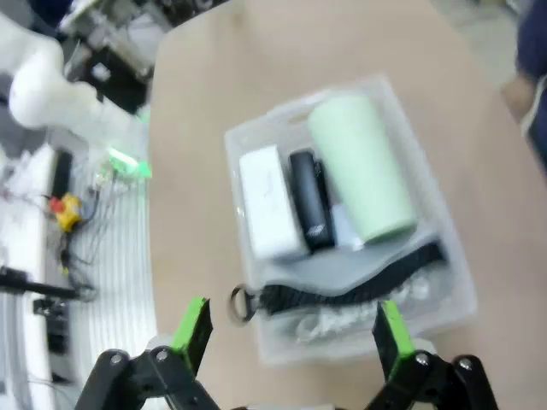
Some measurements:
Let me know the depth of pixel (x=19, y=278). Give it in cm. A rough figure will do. Maybe 65 centimetres.
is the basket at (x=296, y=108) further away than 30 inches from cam No.
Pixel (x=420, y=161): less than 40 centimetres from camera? Yes.
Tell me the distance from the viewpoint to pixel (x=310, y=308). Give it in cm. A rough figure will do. That's 26 centimetres.
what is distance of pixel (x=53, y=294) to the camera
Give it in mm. Approximately 515 millimetres.
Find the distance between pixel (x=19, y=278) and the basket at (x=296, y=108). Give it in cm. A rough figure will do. Roughly 86 centimetres in a straight line.
